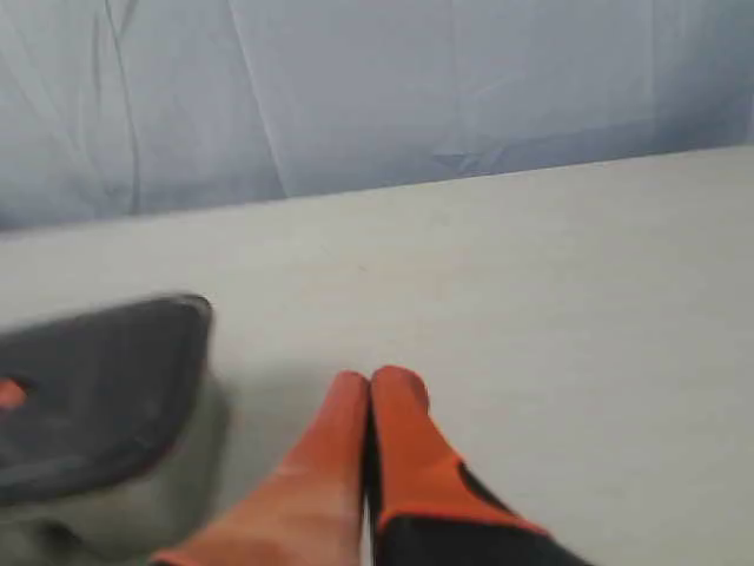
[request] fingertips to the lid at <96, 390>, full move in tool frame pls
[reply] left 15.5 cm; down 11.4 cm; forward 18.5 cm
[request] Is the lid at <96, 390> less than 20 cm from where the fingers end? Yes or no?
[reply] no
